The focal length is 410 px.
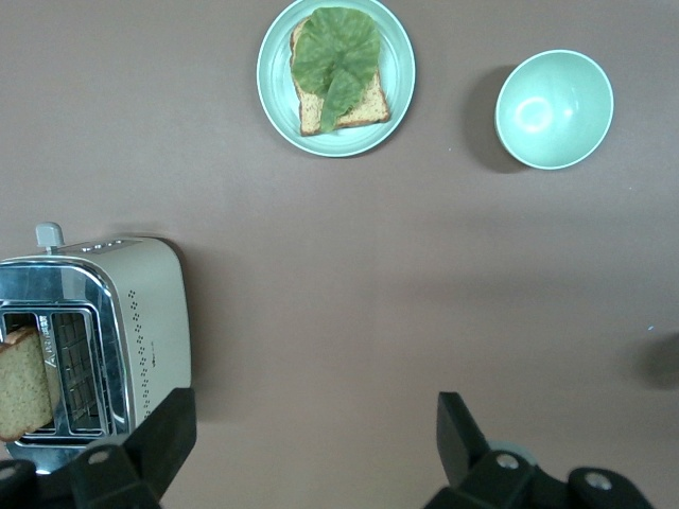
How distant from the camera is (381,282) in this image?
1.906 ft

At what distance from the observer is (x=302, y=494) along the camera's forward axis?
2.130 ft

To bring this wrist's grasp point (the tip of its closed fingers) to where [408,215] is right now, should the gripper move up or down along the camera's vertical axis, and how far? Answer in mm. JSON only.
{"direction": "up", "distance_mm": 121}

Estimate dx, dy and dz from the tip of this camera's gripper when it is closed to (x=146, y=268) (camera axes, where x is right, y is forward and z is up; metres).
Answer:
(-0.225, 0.328, 0.050)

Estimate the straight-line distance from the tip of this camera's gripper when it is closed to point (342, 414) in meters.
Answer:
0.49

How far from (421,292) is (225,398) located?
0.34 m

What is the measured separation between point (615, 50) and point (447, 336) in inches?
16.89

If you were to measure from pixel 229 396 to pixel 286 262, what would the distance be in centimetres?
22.8

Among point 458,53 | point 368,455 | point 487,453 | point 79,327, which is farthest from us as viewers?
point 368,455

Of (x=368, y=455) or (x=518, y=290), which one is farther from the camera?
(x=368, y=455)

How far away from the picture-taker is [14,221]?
588mm

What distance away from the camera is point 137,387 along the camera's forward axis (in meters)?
0.45

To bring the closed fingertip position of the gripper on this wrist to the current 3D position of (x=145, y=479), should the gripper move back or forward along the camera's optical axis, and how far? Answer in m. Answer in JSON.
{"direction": "back", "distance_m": 0.049}

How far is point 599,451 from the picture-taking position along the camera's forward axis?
24.09 inches

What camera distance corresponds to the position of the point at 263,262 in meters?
0.58

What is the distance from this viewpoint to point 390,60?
51.8cm

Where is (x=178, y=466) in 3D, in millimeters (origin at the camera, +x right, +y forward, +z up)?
(-55, 138, -70)

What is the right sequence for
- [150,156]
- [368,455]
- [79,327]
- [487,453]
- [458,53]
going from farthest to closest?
[368,455] → [150,156] → [458,53] → [79,327] → [487,453]

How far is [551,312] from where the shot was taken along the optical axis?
57.7 centimetres

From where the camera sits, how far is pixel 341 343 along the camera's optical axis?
600 mm

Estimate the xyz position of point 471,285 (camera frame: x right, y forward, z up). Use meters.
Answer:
(0.180, 0.576, -0.038)

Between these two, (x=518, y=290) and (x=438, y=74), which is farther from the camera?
(x=518, y=290)

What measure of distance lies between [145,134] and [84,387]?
1.088 ft

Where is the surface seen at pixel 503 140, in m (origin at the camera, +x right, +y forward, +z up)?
(0.196, 0.499, 0.144)

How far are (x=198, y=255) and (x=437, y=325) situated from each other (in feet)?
1.17

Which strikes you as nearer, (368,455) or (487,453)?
(487,453)
